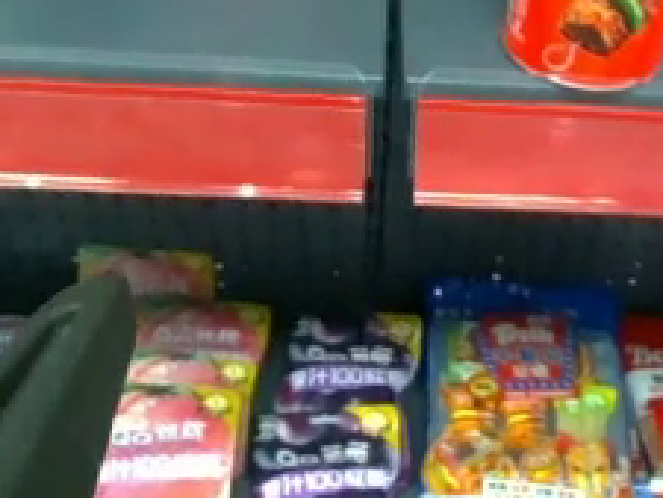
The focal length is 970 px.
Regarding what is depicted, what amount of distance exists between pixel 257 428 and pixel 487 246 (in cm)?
24.4

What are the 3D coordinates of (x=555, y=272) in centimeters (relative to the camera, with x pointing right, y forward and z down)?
(19.6, 82.0, 2.2)

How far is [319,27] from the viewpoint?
0.393 m

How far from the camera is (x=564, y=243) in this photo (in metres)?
0.801

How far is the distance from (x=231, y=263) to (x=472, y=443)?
26.2cm

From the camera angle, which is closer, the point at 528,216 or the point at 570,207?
the point at 570,207

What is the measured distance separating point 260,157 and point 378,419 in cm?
40.1

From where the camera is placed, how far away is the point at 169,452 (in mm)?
688

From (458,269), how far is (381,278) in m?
0.066

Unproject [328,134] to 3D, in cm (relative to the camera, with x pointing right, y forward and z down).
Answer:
(0.0, 36.3, -4.1)

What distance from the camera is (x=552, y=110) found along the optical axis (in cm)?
35.6

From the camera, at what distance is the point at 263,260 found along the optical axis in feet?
2.689

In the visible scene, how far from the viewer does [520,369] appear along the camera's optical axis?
2.438 ft

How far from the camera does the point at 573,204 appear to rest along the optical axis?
0.365 m

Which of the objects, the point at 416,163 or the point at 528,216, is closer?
the point at 416,163

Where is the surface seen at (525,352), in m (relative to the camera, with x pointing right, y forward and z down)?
(0.158, 0.756, 0.084)

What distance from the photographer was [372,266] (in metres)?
0.815

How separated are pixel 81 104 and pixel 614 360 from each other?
0.527 meters

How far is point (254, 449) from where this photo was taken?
71.8 cm

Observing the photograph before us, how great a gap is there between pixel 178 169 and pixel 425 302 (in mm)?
463
